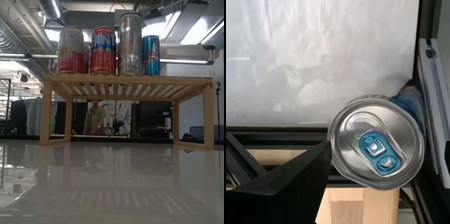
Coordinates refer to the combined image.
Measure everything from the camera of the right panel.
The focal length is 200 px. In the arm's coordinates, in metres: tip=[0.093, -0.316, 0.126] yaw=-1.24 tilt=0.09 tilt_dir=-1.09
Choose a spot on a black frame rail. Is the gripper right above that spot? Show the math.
Black frame rail: pixel (430, 19)
Spot straight below the gripper: (366, 92)
Error right in the picture ≈ 0.068 m
Error up in the picture ≈ 0.079 m
Picture right, in the arm's axes = (cos(yaw), sin(yaw)) = (cos(-1.24), sin(-1.24)) = (0.325, -0.946)
Picture up, in the arm's axes = (-sin(yaw), cos(yaw)) = (0.946, 0.325)
Move = error right × picture right + error up × picture up = 0.068 × (0.325, -0.946) + 0.079 × (0.946, 0.325) = (0.097, -0.039) m
Target = tip + move = (0.093, -0.316) + (0.097, -0.039) = (0.190, -0.355) m
Length of the move = √(0.097² + (-0.039)²) = 0.105 m
Lined up (within 0.02 m)? 0.105 ≥ 0.02, so no
